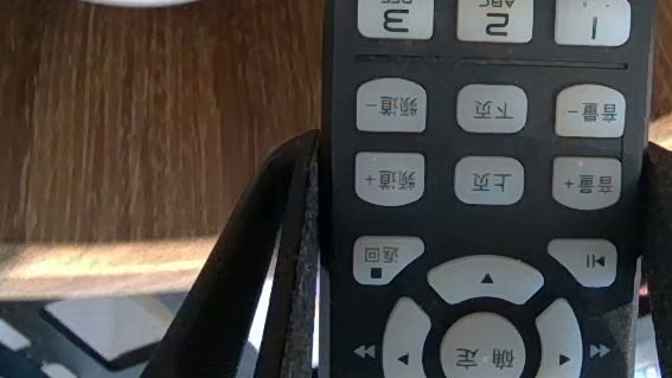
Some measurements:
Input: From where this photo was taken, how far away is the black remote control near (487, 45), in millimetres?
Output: The black remote control near (487, 45) sits about 109 millimetres away.
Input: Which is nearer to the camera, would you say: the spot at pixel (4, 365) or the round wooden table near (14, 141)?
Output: That's the round wooden table near (14, 141).
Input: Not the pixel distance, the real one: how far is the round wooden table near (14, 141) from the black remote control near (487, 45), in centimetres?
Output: approx 13.4 centimetres
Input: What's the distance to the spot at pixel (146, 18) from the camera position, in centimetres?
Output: Somewhere near 23.2 centimetres.
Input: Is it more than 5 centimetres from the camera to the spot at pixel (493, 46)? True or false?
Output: True
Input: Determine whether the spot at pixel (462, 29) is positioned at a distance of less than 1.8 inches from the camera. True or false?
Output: False
